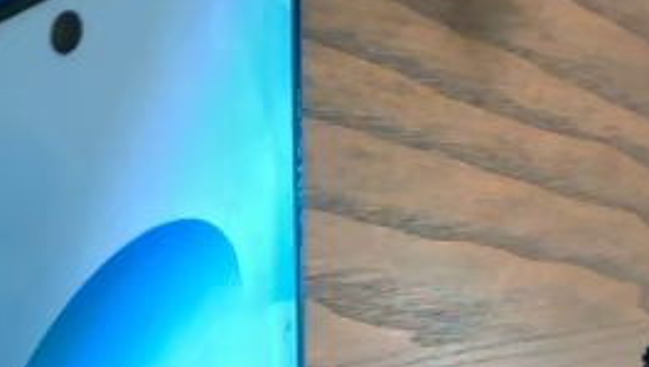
Between the point at [512, 299] and the point at [458, 141], the object deeper in the scene is the point at [512, 299].
Between the point at [451, 210] and the point at [126, 67], the object deeper in the scene is the point at [451, 210].
Measured from the camera, the point at [50, 60] is 7.1 cm away.
The point at [247, 252] appears at a camera distance of 10.0 cm.
Straight-line distance, the point at [451, 210] to the point at [50, 60]: 8.6 cm.
